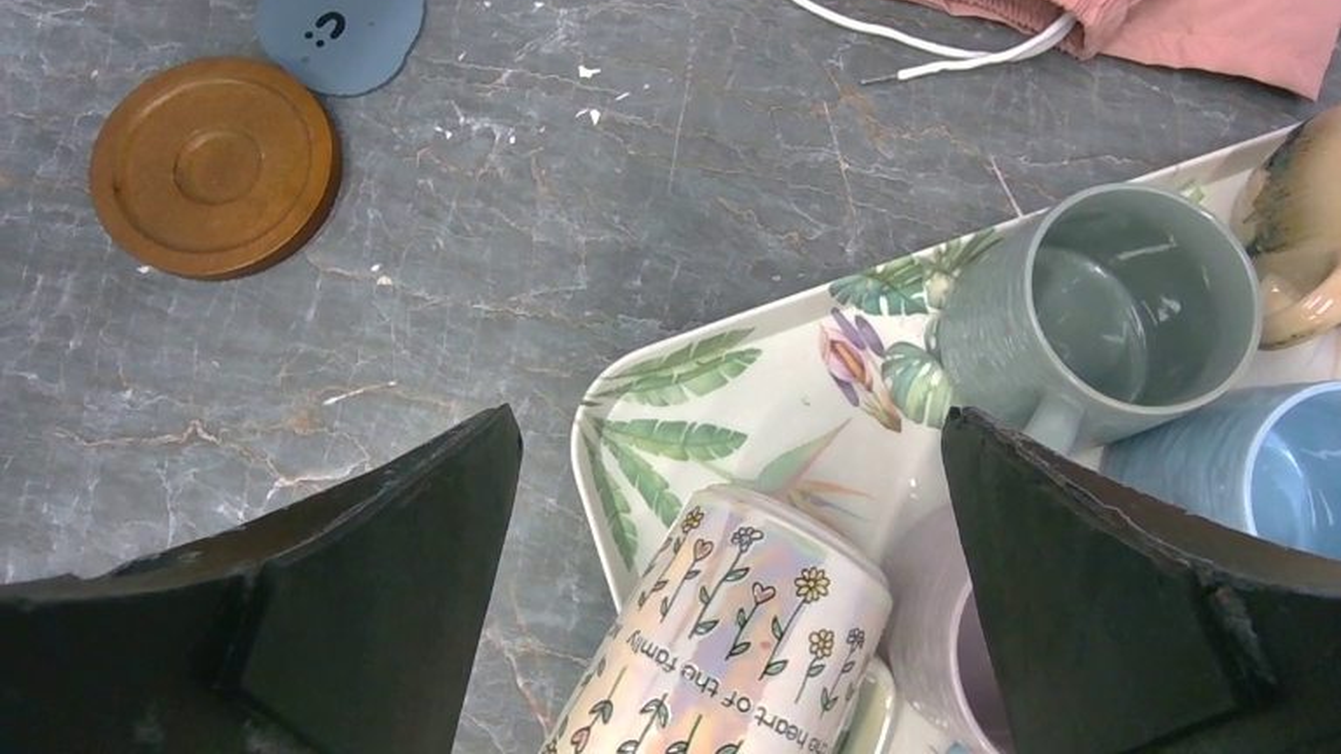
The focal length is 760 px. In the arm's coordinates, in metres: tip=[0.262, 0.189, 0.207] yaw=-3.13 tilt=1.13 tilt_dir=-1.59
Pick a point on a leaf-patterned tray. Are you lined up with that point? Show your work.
Leaf-patterned tray: at (784, 404)
Going straight down, the gripper lands at: (709, 477)
Error right in the image: about 0.034 m
Error up in the image: about 0.034 m
Image right, in the arm's axes = (cos(yaw), sin(yaw)) = (cos(-3.13), sin(-3.13)) = (-1.000, -0.012)
Image up, in the arm's axes = (-sin(yaw), cos(yaw)) = (0.012, -1.000)
Move = error right * image right + error up * image up = 0.034 * (-1.000, -0.012) + 0.034 * (0.012, -1.000) = (-0.034, -0.034) m
Goal = tip + move = (0.262, 0.189) + (-0.034, -0.034) = (0.228, 0.155) m
Length of the move = sqrt((-0.034)^2 + (-0.034)^2) = 0.048 m
Lined up (within 0.02 m)? 0.048 >= 0.02, so no
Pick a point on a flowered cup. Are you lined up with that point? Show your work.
Flowered cup: at (737, 648)
Going straight down, the gripper lands at: (709, 477)
Error right in the image: about 0.007 m
Error up in the image: about -0.058 m
Image right, in the arm's axes = (cos(yaw), sin(yaw)) = (cos(-3.13), sin(-3.13)) = (-1.000, -0.012)
Image up, in the arm's axes = (-sin(yaw), cos(yaw)) = (0.012, -1.000)
Move = error right * image right + error up * image up = 0.007 * (-1.000, -0.012) + (-0.058) * (0.012, -1.000) = (-0.008, 0.058) m
Goal = tip + move = (0.262, 0.189) + (-0.008, 0.058) = (0.254, 0.247) m
Length of the move = sqrt((-0.008)^2 + 0.058^2) = 0.059 m
Lined up (within 0.02 m)? 0.059 >= 0.02, so no
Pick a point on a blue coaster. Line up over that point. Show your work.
Blue coaster: at (341, 7)
Going straight down, the gripper lands at: (709, 477)
Error right in the image: about -0.188 m
Error up in the image: about 0.234 m
Image right, in the arm's axes = (cos(yaw), sin(yaw)) = (cos(-3.13), sin(-3.13)) = (-1.000, -0.012)
Image up, in the arm's axes = (-sin(yaw), cos(yaw)) = (0.012, -1.000)
Move = error right * image right + error up * image up = -0.188 * (-1.000, -0.012) + 0.234 * (0.012, -1.000) = (0.191, -0.232) m
Goal = tip + move = (0.262, 0.189) + (0.191, -0.232) = (0.453, -0.043) m
Length of the move = sqrt(0.191^2 + (-0.232)^2) = 0.301 m
Lined up before the move (within 0.02 m)? 0.301 >= 0.02, so no
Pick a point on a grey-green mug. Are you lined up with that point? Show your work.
Grey-green mug: at (1097, 330)
Going straight down, the gripper lands at: (709, 477)
Error right in the image: about 0.181 m
Error up in the image: about 0.067 m
Image right, in the arm's axes = (cos(yaw), sin(yaw)) = (cos(-3.13), sin(-3.13)) = (-1.000, -0.012)
Image up, in the arm's axes = (-sin(yaw), cos(yaw)) = (0.012, -1.000)
Move = error right * image right + error up * image up = 0.181 * (-1.000, -0.012) + 0.067 * (0.012, -1.000) = (-0.180, -0.069) m
Goal = tip + move = (0.262, 0.189) + (-0.180, -0.069) = (0.082, 0.120) m
Length of the move = sqrt((-0.180)^2 + (-0.069)^2) = 0.193 m
Lined up (within 0.02 m)? 0.193 >= 0.02, so no
